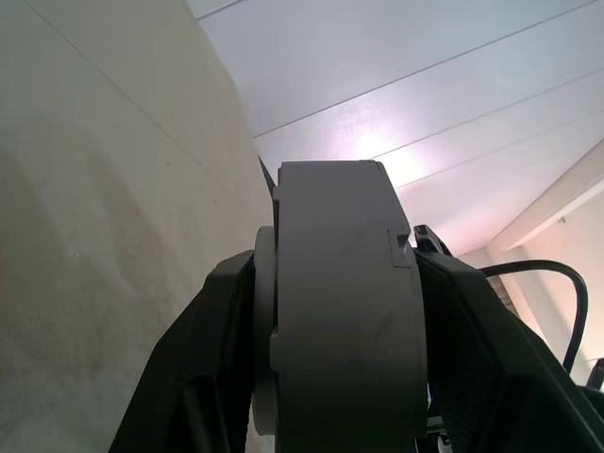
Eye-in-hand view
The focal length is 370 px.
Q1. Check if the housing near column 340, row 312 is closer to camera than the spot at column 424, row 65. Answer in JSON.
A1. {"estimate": true}

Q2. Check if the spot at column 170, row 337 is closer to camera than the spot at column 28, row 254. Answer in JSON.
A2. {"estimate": true}

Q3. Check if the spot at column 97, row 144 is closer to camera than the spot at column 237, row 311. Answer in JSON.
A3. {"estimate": false}

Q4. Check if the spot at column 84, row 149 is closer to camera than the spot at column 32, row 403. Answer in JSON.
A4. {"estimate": false}

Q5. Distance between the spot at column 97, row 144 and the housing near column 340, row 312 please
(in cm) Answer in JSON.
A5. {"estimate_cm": 18.0}

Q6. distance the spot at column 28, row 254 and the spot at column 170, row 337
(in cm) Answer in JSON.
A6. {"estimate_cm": 9.7}

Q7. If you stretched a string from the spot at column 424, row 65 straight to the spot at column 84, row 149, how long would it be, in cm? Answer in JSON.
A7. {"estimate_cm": 82.5}

